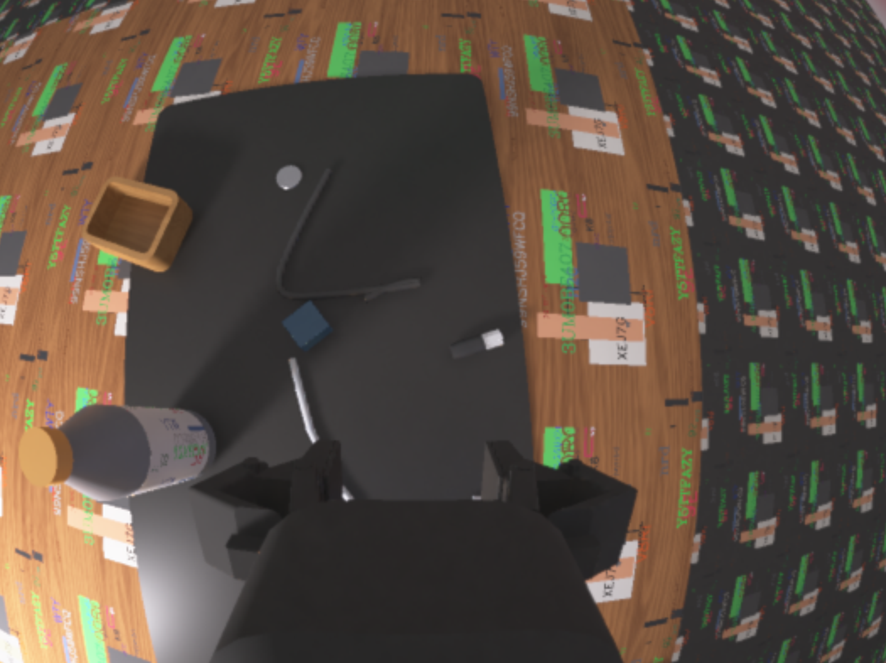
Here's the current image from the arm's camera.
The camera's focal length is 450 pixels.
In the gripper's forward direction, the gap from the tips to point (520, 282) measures 9.3 in.
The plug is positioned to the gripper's right.
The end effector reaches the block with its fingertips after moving 3.0 in to the left, 0.5 in up and 7.7 in forward.
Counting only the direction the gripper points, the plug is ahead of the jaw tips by 7.9 in.
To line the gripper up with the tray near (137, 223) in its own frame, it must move 4.0 in up.
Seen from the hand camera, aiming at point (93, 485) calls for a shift down.
